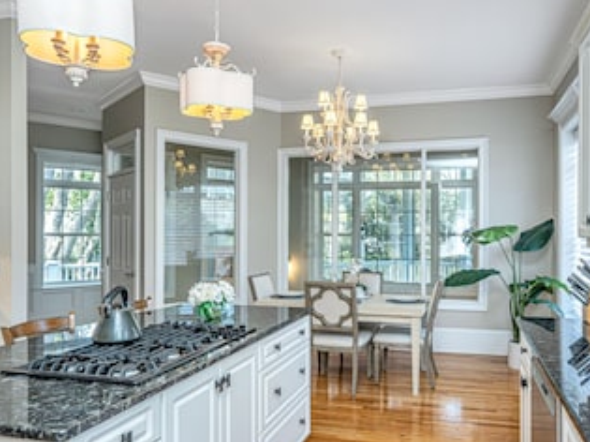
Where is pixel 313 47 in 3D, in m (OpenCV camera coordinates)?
(0.18, -1.48, 4.33)

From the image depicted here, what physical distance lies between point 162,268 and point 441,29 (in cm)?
352

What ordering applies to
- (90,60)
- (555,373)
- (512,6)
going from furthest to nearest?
(512,6) > (90,60) > (555,373)

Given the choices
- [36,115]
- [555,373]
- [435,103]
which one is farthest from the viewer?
[36,115]

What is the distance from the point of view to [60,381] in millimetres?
1675

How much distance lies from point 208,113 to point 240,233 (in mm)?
3358

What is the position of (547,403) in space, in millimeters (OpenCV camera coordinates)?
(947, 681, 1773)

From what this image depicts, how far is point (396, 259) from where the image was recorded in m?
5.90

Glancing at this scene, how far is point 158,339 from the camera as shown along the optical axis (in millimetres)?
2133

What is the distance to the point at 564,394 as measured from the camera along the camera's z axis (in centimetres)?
148

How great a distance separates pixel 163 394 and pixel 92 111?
5889 millimetres

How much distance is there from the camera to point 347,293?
13.5 ft

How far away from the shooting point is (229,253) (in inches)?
234

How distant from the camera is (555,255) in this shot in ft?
16.6

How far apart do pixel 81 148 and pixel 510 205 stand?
18.4 ft

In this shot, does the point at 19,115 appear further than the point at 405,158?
No

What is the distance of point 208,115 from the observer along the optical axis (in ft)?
8.72

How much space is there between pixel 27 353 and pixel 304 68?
3653 mm

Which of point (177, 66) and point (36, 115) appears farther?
point (36, 115)

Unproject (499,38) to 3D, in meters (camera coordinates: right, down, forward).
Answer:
(1.69, -1.49, 4.00)

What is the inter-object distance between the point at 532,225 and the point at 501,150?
90 cm

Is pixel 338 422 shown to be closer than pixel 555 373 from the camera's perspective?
No

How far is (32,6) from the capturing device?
1.67m
